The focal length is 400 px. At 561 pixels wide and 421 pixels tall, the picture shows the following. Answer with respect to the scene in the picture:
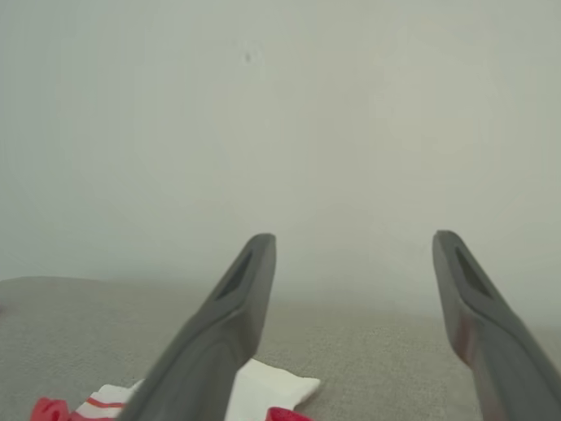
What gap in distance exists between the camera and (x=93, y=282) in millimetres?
549

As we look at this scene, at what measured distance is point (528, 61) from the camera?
34.6 centimetres

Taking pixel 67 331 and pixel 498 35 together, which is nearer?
pixel 498 35

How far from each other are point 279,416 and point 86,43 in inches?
22.58

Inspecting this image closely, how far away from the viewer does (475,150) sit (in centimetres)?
39.6

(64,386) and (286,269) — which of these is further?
(286,269)

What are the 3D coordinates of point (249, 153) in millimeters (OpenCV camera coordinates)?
(-37, -73, 538)

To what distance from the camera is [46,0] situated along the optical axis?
610 mm

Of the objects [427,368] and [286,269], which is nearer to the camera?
[427,368]

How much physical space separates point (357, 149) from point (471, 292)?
398 millimetres

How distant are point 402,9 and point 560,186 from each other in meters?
0.243

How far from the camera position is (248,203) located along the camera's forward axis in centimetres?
56.5

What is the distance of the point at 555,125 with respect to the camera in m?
0.350

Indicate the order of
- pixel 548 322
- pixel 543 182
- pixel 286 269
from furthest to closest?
pixel 286 269
pixel 548 322
pixel 543 182

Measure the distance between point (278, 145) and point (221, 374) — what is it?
45.1cm

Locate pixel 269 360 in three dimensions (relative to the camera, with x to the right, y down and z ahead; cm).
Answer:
(-0.9, 11.9, 31.8)

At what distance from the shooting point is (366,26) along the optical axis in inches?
16.23

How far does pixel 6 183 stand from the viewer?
0.809m

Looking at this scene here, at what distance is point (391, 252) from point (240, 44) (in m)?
0.306

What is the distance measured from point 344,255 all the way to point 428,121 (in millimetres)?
203

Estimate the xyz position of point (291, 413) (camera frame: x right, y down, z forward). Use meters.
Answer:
(0.005, 0.109, 0.210)

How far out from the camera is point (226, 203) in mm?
583

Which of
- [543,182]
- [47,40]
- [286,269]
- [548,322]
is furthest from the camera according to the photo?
[47,40]
